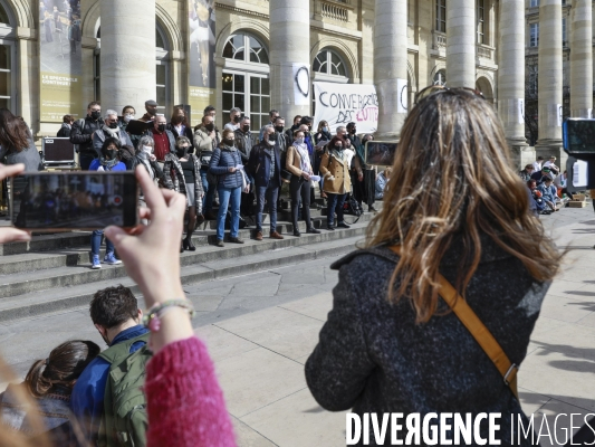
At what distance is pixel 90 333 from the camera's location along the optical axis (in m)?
5.53

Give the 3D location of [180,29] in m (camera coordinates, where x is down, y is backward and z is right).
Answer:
(-5.31, -15.41, -3.22)

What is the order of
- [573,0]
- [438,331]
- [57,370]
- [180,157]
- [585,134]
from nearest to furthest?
[438,331] → [585,134] → [57,370] → [180,157] → [573,0]

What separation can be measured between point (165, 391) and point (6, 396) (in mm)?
1244

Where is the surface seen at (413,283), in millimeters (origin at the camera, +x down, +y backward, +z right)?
(137, -1287, 267)

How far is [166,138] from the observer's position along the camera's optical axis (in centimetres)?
907

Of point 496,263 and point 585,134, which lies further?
point 585,134

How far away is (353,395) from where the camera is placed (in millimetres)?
1425

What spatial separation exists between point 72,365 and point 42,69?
442 inches

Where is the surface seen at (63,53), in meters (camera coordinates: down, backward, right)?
(-3.75, -12.39, -5.16)

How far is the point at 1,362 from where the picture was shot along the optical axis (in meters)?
0.72

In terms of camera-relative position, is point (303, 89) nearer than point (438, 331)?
No

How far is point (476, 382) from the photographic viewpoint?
4.47 ft

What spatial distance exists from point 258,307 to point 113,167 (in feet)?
10.1

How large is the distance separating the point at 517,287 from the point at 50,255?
7.16m

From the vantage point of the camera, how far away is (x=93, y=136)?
8577 millimetres

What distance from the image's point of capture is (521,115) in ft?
76.2

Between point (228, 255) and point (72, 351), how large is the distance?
6.17 metres

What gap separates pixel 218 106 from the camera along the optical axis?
1630 cm

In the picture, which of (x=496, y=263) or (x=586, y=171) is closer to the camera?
(x=496, y=263)

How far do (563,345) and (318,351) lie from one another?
13.9 feet

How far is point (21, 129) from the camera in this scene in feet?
24.5

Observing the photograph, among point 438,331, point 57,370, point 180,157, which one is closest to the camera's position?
point 438,331
